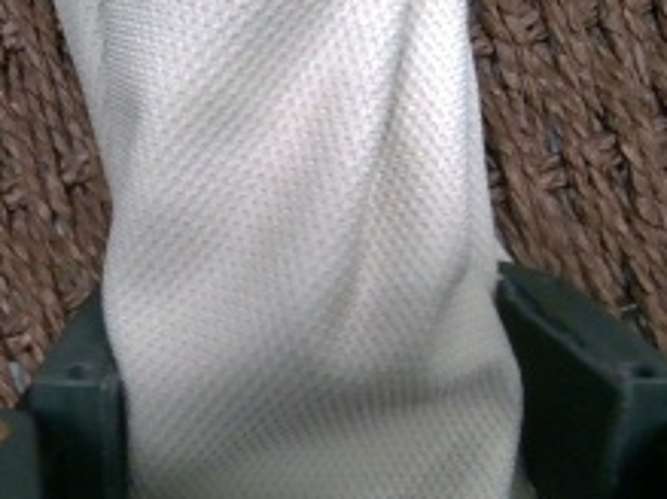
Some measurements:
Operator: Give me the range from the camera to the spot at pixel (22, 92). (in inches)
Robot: I'd say 4.5in.
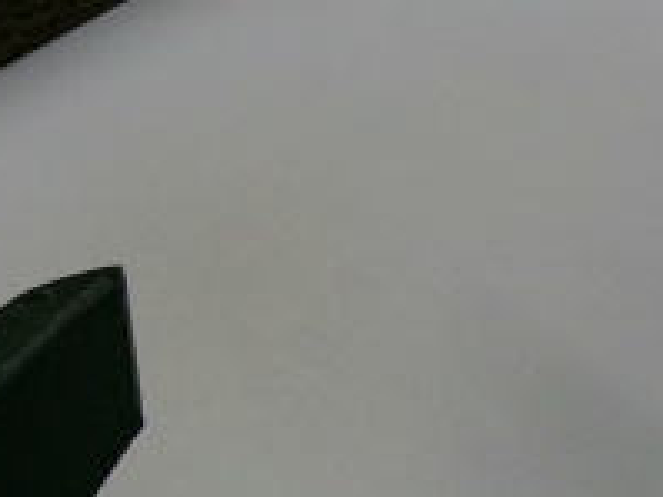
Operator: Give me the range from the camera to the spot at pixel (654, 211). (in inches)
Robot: I'd say 9.5in.
